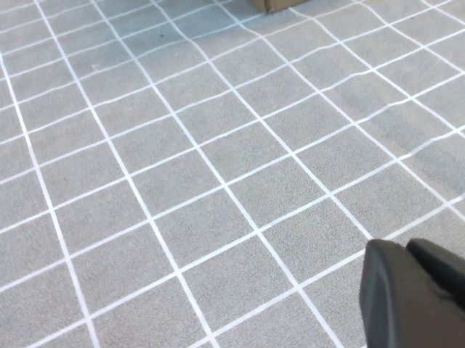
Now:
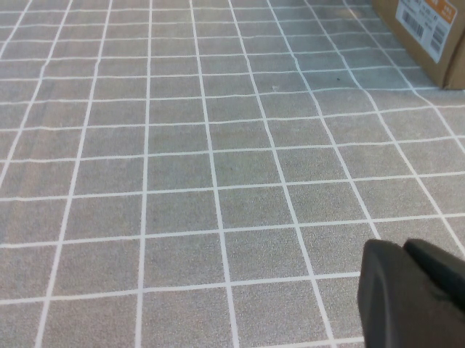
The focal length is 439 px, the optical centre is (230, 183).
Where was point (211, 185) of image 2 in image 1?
[45, 207]
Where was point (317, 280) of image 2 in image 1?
[183, 274]
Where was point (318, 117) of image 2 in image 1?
[149, 85]
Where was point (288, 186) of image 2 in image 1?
[132, 178]
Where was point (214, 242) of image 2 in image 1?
[62, 275]
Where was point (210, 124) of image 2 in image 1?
[30, 134]
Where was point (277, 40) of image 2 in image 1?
[86, 9]
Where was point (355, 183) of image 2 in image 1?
[202, 148]
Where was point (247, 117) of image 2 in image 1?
[71, 112]
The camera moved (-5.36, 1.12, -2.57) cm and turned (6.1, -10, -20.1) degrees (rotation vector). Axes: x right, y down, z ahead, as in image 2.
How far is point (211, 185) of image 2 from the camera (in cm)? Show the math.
In image 1: (45, 207)
Lens distortion: small
With the camera's turn undone = (45, 207) rotated by (-6.1, 10, 20.1) degrees = (123, 202)
Shift in x = 123 - 211 = -88 px
Pixels from centre = 123 - 230 = -107 px
Depth = (focal length * move right - pixels from centre * move ahead) / shift = (439 * (-5.36) - (-107) * (-2.57)) / (-88) = (-2353.04 - 274.99) / (-88) = -2628.03 / (-88) = 29.9 cm
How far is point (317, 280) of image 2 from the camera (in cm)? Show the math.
In image 1: (183, 274)
Lens distortion: small
With the camera's turn undone = (183, 274) rotated by (-6.1, 10, 20.1) degrees = (221, 313)
Shift in x = 221 - 317 = -96 px
Pixels from centre = 221 - 230 = -9 px
Depth = (focal length * move right - pixels from centre * move ahead) / shift = (439 * (-5.36) - (-9) * (-2.57)) / (-96) = (-2353.04 - 23.13) / (-96) = -2376.17 / (-96) = 24.8 cm
